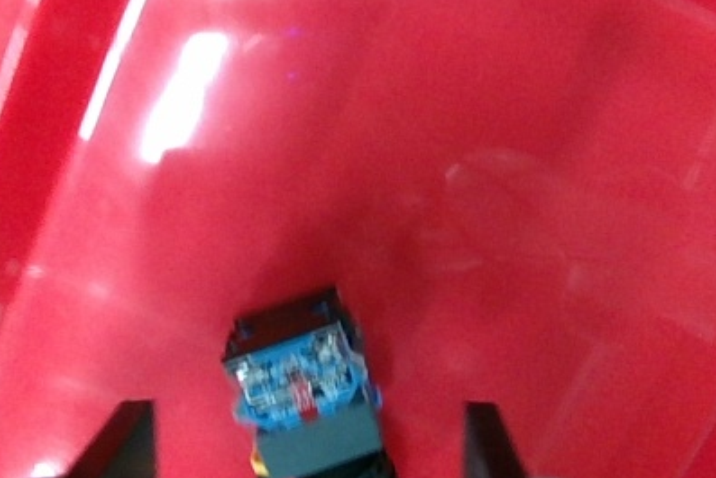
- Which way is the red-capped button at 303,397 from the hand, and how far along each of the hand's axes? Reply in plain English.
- 0.2 cm left, 0.2 cm up and 1.5 cm forward.
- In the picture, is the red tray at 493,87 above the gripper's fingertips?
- Yes.
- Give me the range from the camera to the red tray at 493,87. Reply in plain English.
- 19.5 cm.
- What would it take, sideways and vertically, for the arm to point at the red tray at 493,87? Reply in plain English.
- Adjust 4.9 cm right and 8.1 cm up.
